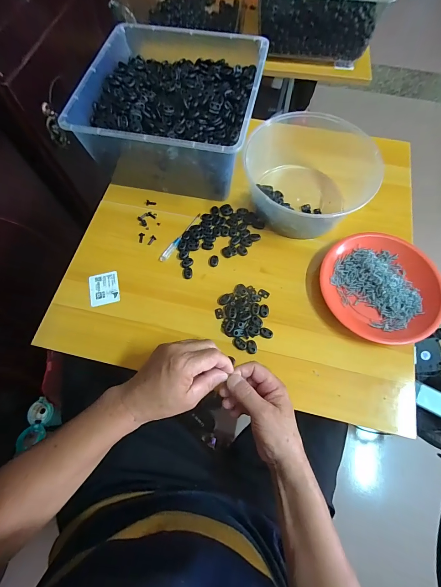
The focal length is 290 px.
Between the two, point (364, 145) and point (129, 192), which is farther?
point (129, 192)

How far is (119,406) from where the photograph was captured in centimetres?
31.9

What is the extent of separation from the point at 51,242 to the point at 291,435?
2.079 ft

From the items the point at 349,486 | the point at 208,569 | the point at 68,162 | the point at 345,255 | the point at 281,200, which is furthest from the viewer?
the point at 349,486

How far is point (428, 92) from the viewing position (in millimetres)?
1515

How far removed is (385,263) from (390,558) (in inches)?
29.47

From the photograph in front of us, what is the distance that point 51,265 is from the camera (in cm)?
66.6

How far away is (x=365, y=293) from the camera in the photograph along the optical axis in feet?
1.567

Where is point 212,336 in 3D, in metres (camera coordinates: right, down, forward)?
(-0.013, 0.069, 0.461)

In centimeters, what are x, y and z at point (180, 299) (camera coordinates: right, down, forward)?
(-6.8, 1.1, 48.7)

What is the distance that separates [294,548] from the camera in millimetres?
316

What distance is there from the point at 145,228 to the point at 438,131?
5.826 ft

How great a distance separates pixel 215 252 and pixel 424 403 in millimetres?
577

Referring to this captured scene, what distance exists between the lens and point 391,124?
163.6 cm

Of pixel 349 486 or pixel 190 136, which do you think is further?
pixel 349 486

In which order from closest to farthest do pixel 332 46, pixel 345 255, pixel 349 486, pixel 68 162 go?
pixel 345 255 → pixel 68 162 → pixel 332 46 → pixel 349 486

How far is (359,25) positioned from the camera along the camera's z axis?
2.108 feet

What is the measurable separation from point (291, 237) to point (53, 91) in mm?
521

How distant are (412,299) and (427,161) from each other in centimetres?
130.1

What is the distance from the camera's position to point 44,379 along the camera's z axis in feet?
2.273

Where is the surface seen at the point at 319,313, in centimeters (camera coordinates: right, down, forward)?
(16.6, 3.3, 47.9)

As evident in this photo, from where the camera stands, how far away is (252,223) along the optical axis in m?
0.538

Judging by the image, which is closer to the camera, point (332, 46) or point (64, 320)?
point (64, 320)
